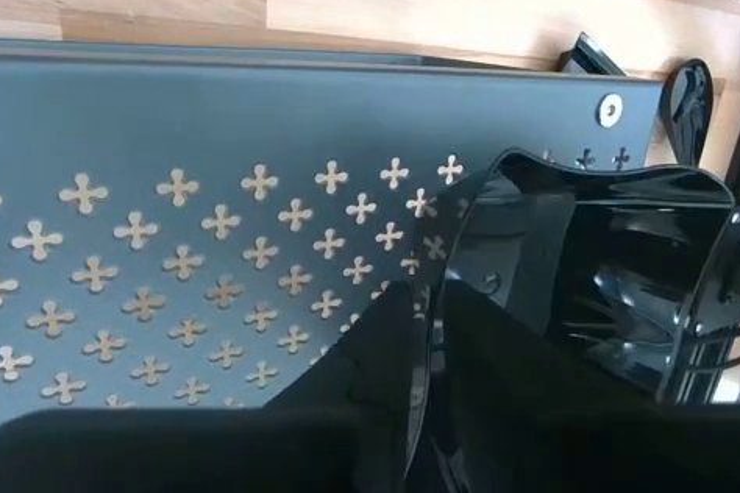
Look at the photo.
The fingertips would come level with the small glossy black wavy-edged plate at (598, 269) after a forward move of 31 mm.
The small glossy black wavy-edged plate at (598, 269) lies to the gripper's right.
